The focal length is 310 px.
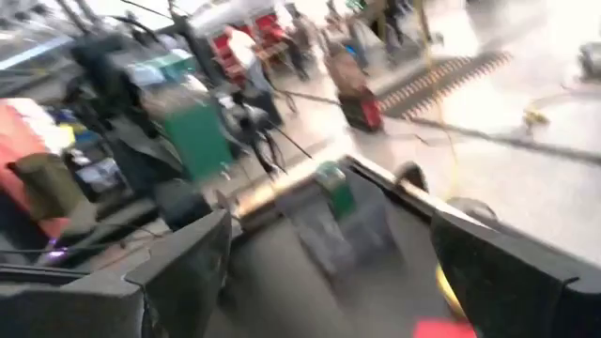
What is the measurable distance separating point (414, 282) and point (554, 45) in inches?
139.14

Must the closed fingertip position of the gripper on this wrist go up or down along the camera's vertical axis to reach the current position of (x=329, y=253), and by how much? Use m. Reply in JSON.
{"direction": "down", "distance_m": 0.101}

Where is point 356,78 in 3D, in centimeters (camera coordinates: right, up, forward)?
(45.0, 79.4, 263.2)

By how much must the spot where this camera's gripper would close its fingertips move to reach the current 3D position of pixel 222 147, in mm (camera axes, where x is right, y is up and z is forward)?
(-78, 37, 143)

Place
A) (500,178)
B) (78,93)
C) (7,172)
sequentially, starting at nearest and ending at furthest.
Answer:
(78,93) < (500,178) < (7,172)

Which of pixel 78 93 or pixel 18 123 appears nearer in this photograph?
pixel 78 93

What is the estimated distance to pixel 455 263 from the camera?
92 mm

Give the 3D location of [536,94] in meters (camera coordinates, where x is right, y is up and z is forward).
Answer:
(1.728, 0.567, 2.251)

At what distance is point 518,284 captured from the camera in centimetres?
6.9

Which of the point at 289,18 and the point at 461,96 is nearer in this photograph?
the point at 461,96

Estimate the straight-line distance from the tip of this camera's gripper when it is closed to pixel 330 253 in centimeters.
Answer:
35.3

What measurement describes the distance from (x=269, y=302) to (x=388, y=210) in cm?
25.8

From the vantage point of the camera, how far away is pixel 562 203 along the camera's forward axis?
4.608ft

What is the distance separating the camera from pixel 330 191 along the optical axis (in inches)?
21.20

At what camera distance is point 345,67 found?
2.613 metres

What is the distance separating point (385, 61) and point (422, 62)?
2.446 ft

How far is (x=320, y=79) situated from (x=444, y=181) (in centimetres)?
336.0

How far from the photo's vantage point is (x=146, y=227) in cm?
89.9

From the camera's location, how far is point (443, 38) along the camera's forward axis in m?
4.189

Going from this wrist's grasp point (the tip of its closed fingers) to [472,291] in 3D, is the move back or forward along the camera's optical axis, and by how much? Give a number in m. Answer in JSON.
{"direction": "back", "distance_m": 0.024}

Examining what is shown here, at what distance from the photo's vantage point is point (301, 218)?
60.0 cm

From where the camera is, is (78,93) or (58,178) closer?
(78,93)

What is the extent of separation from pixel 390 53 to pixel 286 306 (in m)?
4.525

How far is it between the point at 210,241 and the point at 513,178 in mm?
1967

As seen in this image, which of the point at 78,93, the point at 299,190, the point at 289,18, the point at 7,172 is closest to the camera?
the point at 78,93

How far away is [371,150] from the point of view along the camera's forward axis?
2.477m

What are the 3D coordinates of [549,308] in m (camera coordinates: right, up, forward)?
(0.050, -0.028, 0.062)
